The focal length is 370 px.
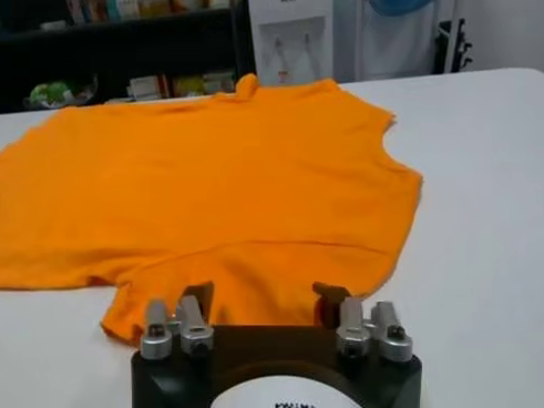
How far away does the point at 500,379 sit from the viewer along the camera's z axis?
188 mm

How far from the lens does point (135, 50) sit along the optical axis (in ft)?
5.78

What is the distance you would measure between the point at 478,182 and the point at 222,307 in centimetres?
25.0

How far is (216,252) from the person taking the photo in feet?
0.89

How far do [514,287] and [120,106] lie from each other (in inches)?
23.81

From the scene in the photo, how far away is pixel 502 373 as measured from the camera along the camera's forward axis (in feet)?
0.62

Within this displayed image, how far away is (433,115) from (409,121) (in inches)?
1.31

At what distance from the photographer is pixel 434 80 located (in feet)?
1.85

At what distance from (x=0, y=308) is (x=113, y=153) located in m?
0.25

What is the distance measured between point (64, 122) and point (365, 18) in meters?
1.44

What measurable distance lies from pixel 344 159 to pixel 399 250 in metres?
0.14

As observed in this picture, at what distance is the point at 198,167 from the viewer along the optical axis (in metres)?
0.41

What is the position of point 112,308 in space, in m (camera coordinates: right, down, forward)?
(-0.103, 0.068, 0.229)

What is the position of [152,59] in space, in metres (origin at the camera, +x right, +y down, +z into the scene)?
(-0.594, -0.714, 1.779)

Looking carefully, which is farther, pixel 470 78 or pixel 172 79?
pixel 172 79

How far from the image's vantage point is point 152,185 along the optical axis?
0.38 metres

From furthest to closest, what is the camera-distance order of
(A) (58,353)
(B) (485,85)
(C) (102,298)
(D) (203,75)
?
(D) (203,75)
(B) (485,85)
(C) (102,298)
(A) (58,353)

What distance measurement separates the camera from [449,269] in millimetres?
251

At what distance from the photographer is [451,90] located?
52.5cm

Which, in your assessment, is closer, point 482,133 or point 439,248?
point 439,248

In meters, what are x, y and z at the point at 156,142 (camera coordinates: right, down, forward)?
(-0.155, -0.082, 0.481)

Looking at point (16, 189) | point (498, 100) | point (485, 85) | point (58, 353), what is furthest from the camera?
point (485, 85)

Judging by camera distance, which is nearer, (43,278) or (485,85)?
(43,278)
